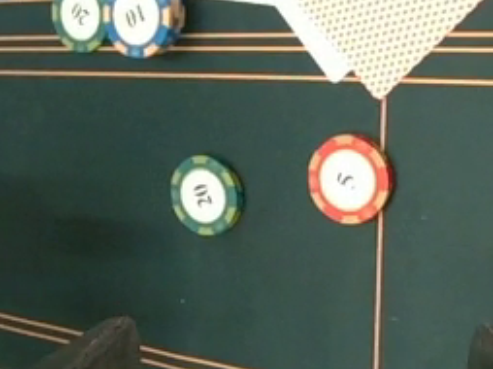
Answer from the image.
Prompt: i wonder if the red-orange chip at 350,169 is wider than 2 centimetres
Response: Yes.

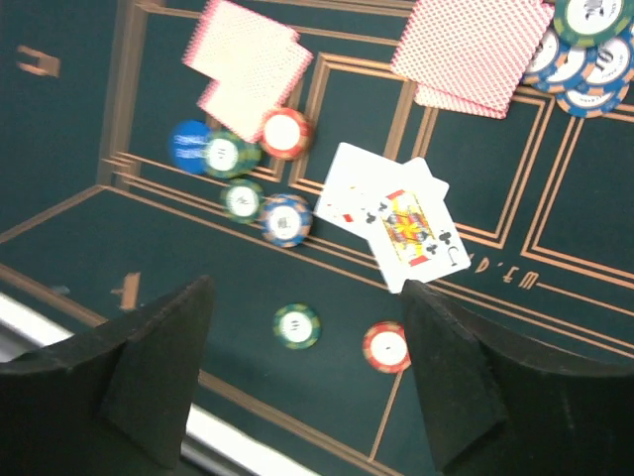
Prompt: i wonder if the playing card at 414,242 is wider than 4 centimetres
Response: Yes.

